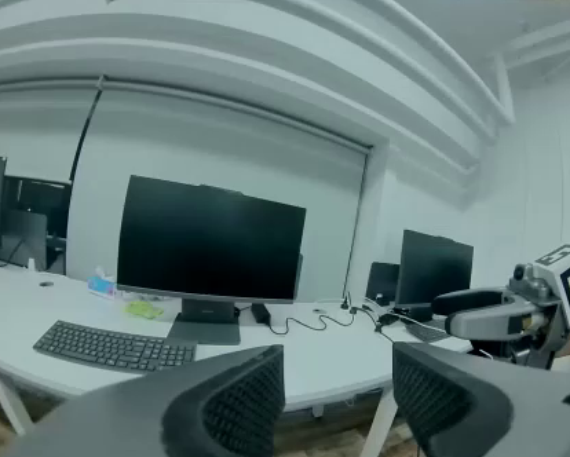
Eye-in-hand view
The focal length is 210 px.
How far back from the lens is the spot at pixel [393, 102]?
=> About 1.08 m from the camera.
depth of the spot at pixel [329, 75]
=> About 1.02 m.
Please report the distance between the lens and the spot at pixel [431, 220].
=> Depth: 1.31 m.
Depth to the spot at pixel [265, 131], please.
=> The spot at pixel [265, 131] sits about 1.21 m away.
How much distance lies between the spot at pixel [379, 181] and the spot at pixel [393, 102], point to point?
=> Roughly 0.52 m in a straight line.
distance camera the spot at pixel [339, 275]
=> It's about 1.34 m away.
Measure how far the spot at pixel [339, 275] and the spot at pixel [329, 75] are from each other.
=> About 1.25 m, straight-line.
